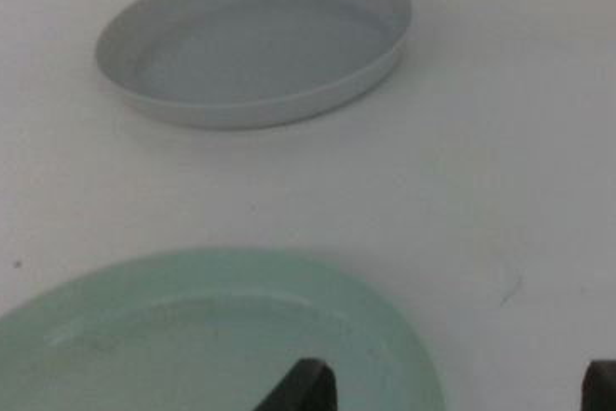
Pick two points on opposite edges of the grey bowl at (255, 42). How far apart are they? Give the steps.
Actual size ≈ 18.4 cm
Opposite edges: (97, 66), (410, 24)
Size in pixels = √((410 − 97)² + (66 − 24)²) = 316 px
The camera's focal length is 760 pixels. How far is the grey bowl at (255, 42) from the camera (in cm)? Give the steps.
Depth = focal length × actual size ÷ size in pixels = 760 × 18.4 ÷ 316 = 44.3 cm
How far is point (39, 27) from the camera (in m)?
0.51
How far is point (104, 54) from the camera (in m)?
0.45
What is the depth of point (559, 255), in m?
0.32
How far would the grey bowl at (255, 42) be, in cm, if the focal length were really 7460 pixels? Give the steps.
Depth = focal length × actual size ÷ size in pixels = 7460 × 18.4 ÷ 316 = 434.4 cm
